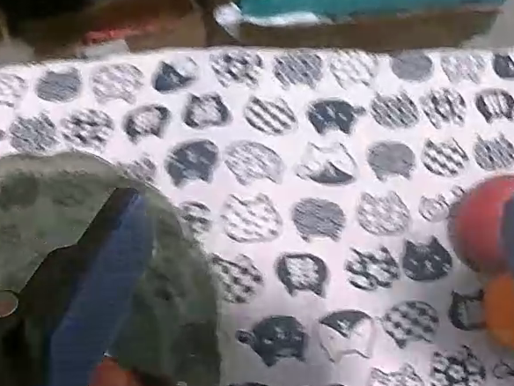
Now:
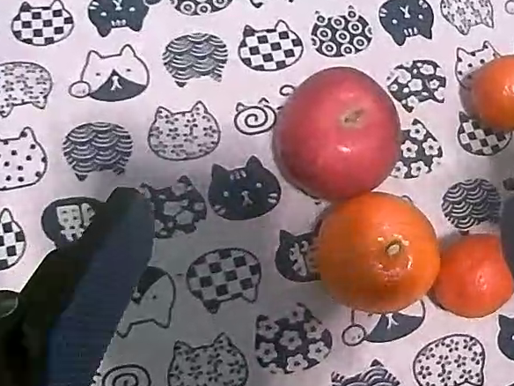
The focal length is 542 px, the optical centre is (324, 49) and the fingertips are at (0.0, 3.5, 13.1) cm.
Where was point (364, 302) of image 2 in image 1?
[509, 346]
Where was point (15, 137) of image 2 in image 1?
[252, 201]
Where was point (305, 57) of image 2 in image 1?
[470, 168]
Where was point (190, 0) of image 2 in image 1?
[386, 115]
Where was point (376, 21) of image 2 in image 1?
out of view
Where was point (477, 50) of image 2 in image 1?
out of view
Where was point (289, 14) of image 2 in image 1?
[458, 135]
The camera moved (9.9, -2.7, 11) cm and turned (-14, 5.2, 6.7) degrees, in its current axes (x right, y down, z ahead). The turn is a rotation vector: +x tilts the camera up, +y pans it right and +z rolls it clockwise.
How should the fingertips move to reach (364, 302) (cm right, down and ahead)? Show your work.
In image 1: (509, 346)
Lens distortion: too large to triangulate
Depth ~ 24.5 cm
Right of the camera ~ 2.0 cm
Down from the camera ~ 12.4 cm
Offset = (right, down, depth) - fingertips = (2.0, 12.4, 24.5) - (0.0, 3.5, 13.1) = (2.0, 8.9, 11.4) cm
Between the fingers? no
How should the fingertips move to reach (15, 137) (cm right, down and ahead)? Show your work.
In image 1: (252, 201)
Lens distortion: too large to triangulate
Depth ~ 26.9 cm
Right of the camera ~ -17.6 cm
Down from the camera ~ 5.0 cm
Offset = (right, down, depth) - fingertips = (-17.6, 5.0, 26.9) - (0.0, 3.5, 13.1) = (-17.6, 1.5, 13.8) cm
Between the fingers? no
